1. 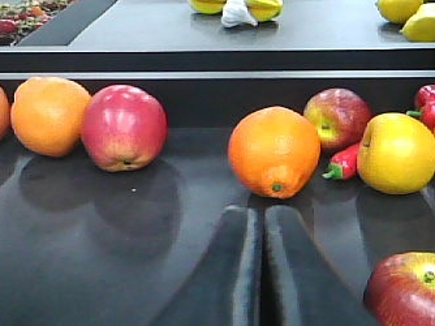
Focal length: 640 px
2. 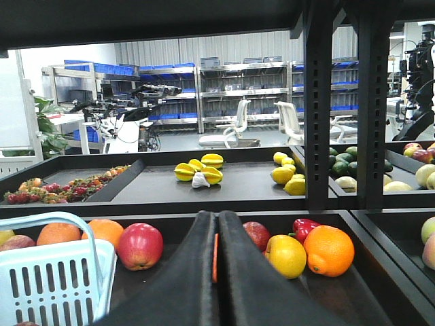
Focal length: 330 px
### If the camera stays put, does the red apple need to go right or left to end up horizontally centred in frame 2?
Right.

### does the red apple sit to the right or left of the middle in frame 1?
Right.

